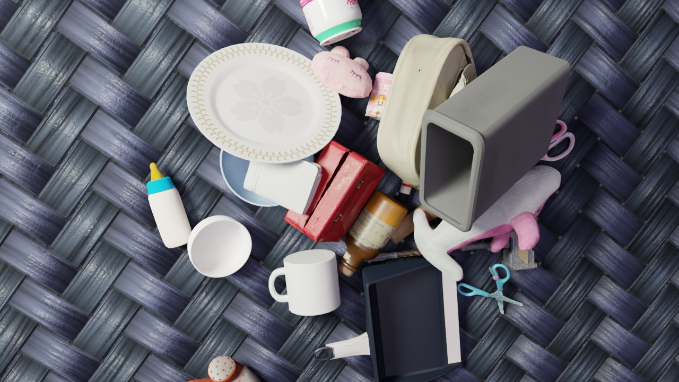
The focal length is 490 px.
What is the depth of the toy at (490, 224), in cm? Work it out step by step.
Edges: (413, 236), (560, 184)
Real span ≈ 26.7 cm
Span in the image = √((560 - 413)² + (236 - 184)²) = 156 px
Distance = focal length × real span / span in the image = 490 × 26.7 / 156 = 83.9 cm
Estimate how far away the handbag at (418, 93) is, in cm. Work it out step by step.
Edges: (461, 38), (391, 170)
Real span ≈ 24.3 cm
Span in the image = √((461 - 391)² + (170 - 38)²) = 149 px
Distance = focal length × real span / span in the image = 490 × 24.3 / 149 = 79.9 cm
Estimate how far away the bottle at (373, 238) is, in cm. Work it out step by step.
Edges: (393, 198), (343, 274)
Real span ≈ 15.9 cm
Span in the image = √((393 - 343)² + (274 - 198)²) = 91 px
Distance = focal length × real span / span in the image = 490 × 15.9 / 91 = 85.6 cm
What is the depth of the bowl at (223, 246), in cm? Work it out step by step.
Edges: (187, 246), (252, 246)
Real span ≈ 11.1 cm
Span in the image = 252 - 187 = 65 px
Distance = focal length × real span / span in the image = 490 × 11.1 / 65 = 83.7 cm
